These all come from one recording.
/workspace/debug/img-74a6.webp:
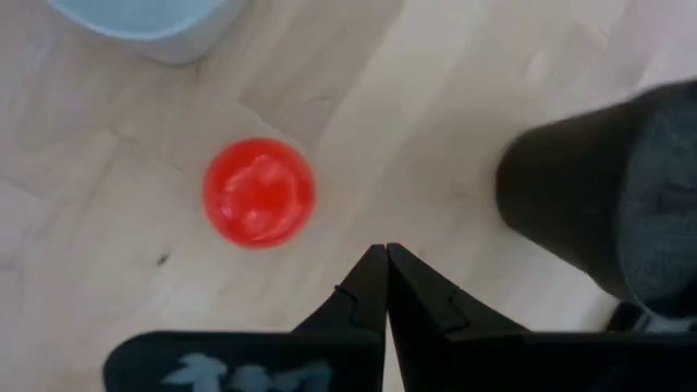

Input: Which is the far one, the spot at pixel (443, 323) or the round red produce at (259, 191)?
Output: round red produce at (259, 191)
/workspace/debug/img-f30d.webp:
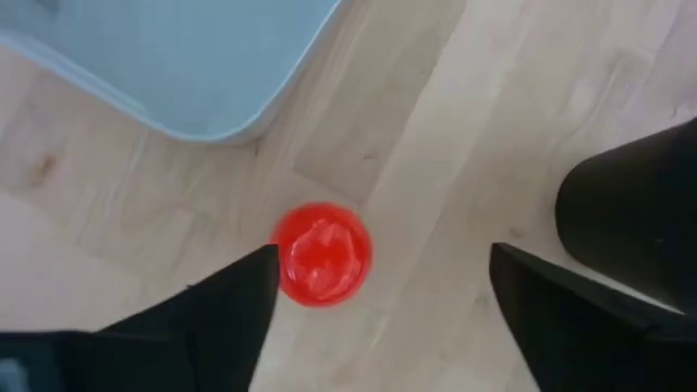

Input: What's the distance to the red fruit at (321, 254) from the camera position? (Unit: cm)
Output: 16.7
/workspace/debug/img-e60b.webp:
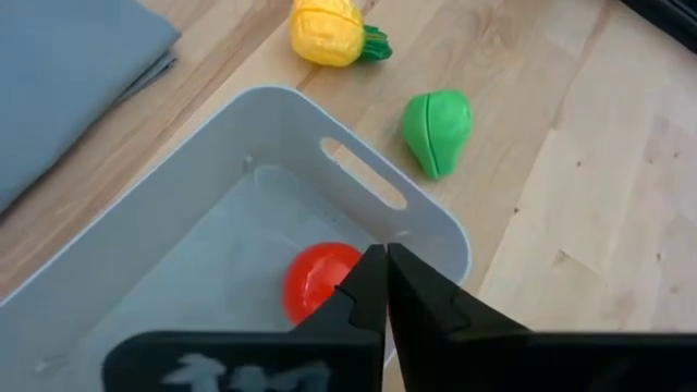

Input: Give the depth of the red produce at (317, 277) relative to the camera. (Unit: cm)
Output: 17.9
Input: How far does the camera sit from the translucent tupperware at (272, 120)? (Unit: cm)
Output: 18.2
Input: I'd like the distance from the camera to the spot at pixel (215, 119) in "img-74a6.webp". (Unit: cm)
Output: 17.7
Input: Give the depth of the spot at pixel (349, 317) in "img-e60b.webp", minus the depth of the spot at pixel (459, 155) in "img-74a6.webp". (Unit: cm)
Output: -16.0
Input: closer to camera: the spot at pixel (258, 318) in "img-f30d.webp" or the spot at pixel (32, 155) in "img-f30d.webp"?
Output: spot at pixel (258, 318) in "img-f30d.webp"
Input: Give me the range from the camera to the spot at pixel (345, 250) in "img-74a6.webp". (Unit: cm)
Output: 20.9
